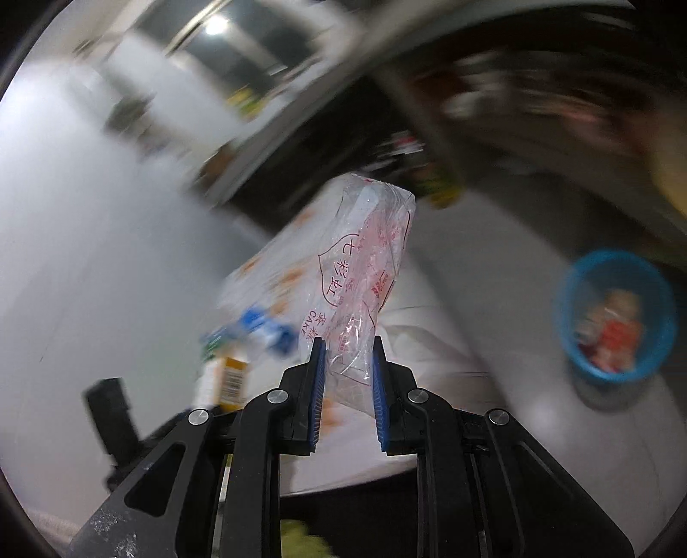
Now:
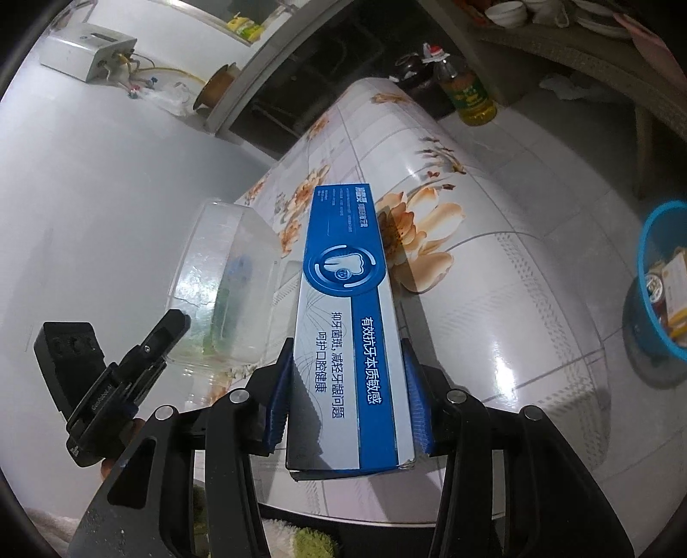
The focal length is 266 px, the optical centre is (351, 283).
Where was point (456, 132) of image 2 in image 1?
[423, 216]
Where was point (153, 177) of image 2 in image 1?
[157, 240]
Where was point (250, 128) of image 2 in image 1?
[243, 205]
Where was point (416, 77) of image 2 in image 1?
[390, 166]
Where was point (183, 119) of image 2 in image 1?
[185, 188]
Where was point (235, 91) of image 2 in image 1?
[233, 170]
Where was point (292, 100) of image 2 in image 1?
[282, 181]
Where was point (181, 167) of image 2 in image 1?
[182, 235]
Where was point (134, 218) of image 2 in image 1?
[140, 274]
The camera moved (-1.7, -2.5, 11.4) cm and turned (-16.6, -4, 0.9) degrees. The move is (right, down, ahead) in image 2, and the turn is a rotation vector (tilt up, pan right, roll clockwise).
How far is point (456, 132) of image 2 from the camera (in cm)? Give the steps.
In image 1: (423, 216)
Lens distortion: too large to triangulate
Estimated depth ≈ 86.1 cm
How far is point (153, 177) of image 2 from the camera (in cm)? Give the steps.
In image 1: (157, 240)
Lens distortion: too large to triangulate
Estimated depth ≈ 61.8 cm
